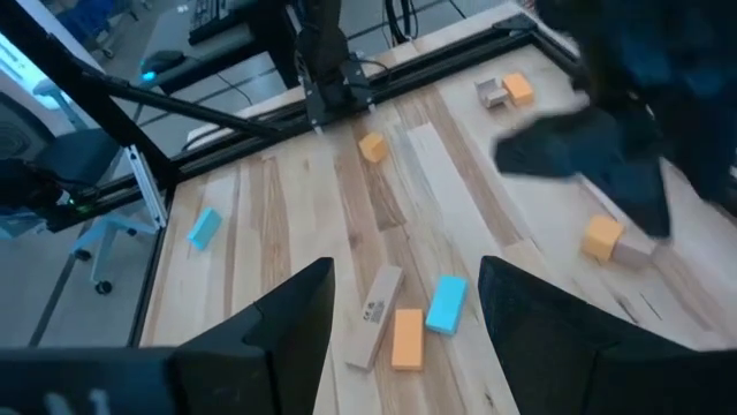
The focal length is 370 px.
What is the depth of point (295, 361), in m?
0.07
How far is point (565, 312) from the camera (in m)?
0.07
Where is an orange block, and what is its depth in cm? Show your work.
Pixel: (605, 229)
Edges: (592, 255), (610, 218)
Apparent size = √((610 − 592)² + (255 − 218)²) = 41 px
True size ≈ 4.3 cm
Distance = focal length × true size / apparent size = 370 × 4.3 / 41 = 38.8 cm
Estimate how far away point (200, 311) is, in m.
0.52
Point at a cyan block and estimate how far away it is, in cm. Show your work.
Pixel: (446, 307)
Edges: (438, 331), (456, 277)
Apparent size = √((456 − 438)² + (331 − 277)²) = 57 px
True size ≈ 6.4 cm
Distance = focal length × true size / apparent size = 370 × 6.4 / 57 = 41.5 cm
